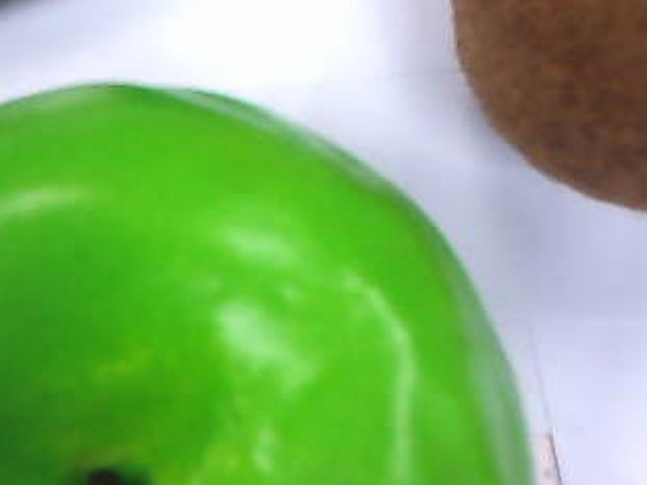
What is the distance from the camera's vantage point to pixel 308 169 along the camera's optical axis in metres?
0.08

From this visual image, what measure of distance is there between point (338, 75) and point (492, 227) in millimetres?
33

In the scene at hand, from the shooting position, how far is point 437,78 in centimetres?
14.6

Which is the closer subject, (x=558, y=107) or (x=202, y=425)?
(x=202, y=425)

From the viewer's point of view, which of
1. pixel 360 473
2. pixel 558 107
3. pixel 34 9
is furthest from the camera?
pixel 34 9

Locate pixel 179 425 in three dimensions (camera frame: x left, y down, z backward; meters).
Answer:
(0.011, 0.014, -0.073)

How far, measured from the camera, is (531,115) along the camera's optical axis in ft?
0.38

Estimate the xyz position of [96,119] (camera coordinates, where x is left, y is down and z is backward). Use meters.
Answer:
(0.020, -0.011, -0.081)

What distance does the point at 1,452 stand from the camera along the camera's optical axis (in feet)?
0.23

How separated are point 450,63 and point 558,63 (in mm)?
40

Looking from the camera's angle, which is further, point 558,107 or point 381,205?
point 558,107

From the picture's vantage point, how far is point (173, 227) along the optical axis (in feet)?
0.25

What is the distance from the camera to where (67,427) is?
73mm

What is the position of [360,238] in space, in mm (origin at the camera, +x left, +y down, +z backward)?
(-3, 0, -81)

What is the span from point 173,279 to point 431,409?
23mm

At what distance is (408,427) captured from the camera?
0.246 feet

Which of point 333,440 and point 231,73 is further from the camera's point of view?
point 231,73

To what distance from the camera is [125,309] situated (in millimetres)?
73

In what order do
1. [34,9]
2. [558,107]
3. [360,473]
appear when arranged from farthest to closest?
1. [34,9]
2. [558,107]
3. [360,473]

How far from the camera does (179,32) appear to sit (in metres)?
0.14

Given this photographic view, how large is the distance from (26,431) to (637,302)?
10.3cm

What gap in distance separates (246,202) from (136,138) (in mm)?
11
